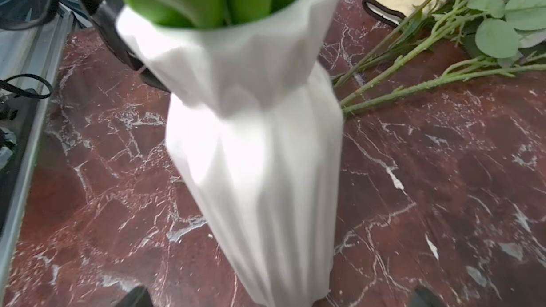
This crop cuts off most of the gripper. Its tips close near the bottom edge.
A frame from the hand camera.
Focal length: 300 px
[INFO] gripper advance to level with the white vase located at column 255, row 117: 0.2 in.
